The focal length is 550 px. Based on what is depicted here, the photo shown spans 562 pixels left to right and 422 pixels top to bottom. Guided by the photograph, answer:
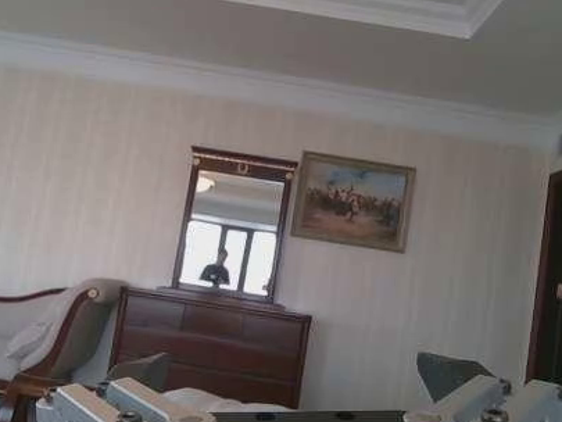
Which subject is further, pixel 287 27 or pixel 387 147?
pixel 387 147

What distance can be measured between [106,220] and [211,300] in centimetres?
103.0

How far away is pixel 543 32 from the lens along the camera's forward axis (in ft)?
9.300

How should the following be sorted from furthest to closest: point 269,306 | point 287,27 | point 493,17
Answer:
point 269,306 > point 287,27 > point 493,17

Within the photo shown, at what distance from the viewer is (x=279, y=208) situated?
373.1 cm

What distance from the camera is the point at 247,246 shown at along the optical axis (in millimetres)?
3690

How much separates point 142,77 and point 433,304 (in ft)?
8.368

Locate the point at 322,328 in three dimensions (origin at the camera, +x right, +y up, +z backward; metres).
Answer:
(0.276, -0.790, -3.667)

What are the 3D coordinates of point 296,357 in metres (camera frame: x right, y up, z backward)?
(0.087, -0.858, -3.175)

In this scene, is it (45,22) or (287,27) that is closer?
(287,27)

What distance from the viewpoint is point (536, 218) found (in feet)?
12.630

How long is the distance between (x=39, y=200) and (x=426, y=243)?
266.1 centimetres

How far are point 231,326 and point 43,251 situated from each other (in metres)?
1.444

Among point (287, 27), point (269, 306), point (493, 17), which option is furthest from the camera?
point (269, 306)

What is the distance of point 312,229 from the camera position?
147.64 inches

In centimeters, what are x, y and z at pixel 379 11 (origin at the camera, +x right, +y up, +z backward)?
(51.5, 104.4, -294.9)

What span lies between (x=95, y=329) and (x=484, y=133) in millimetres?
2910

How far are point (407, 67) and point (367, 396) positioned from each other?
2137 millimetres

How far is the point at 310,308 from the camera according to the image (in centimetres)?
367.7

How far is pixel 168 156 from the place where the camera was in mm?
3779

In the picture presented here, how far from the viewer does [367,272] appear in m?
3.738

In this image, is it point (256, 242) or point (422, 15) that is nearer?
point (422, 15)

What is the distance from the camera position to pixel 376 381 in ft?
11.943
